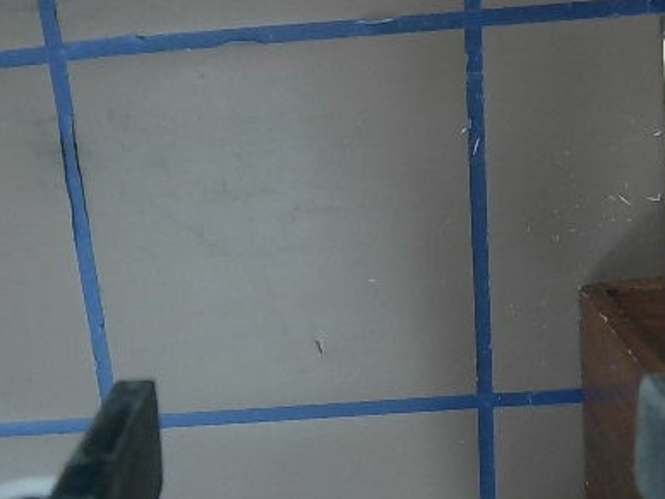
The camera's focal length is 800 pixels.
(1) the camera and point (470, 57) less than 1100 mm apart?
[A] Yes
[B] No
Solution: [A] Yes
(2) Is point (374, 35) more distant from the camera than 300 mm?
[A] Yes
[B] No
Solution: [A] Yes
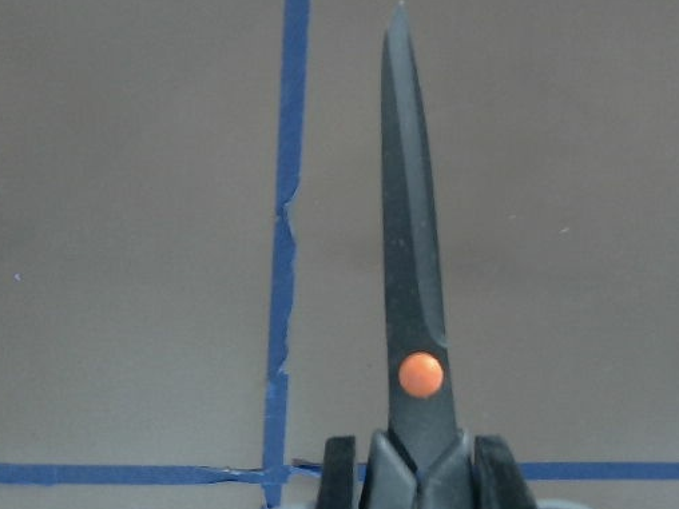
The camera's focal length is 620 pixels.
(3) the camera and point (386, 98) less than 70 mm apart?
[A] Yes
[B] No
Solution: [B] No
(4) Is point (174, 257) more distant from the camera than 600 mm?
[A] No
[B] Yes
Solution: [A] No
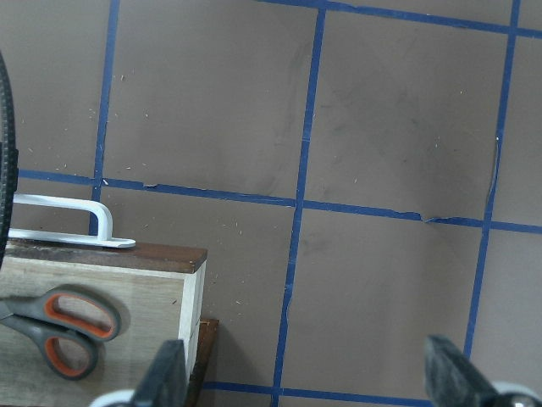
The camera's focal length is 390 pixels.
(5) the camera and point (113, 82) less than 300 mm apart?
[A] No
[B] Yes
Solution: [A] No
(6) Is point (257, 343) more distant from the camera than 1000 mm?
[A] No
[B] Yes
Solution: [A] No
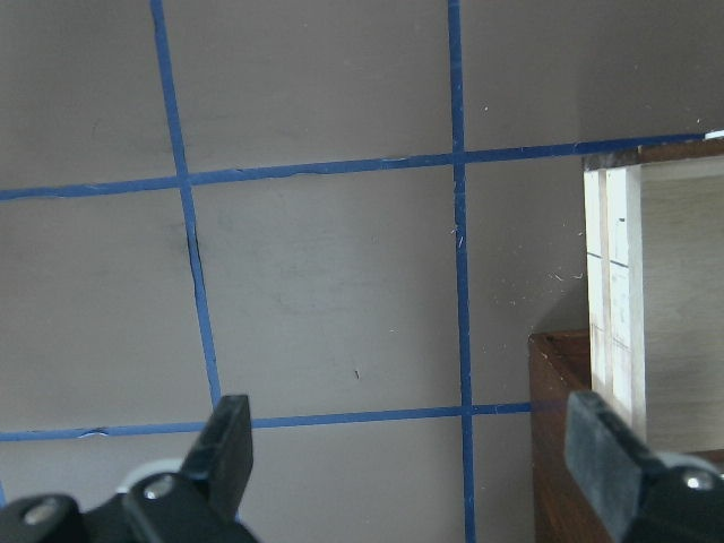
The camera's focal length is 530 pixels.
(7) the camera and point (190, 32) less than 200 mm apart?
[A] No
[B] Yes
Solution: [A] No
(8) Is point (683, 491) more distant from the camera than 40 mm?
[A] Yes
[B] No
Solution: [A] Yes
